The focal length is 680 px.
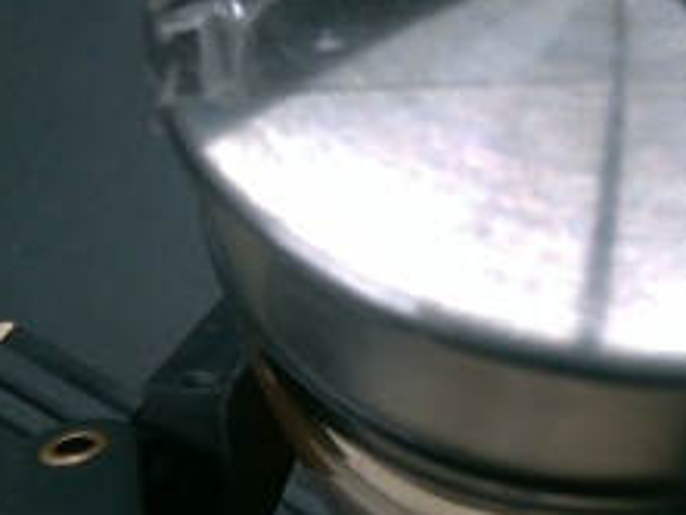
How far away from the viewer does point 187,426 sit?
0.08 metres

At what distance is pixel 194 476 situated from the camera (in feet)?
0.26

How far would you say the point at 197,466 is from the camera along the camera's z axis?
7.8 cm

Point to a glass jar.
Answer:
(628, 209)

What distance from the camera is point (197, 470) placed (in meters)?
0.08
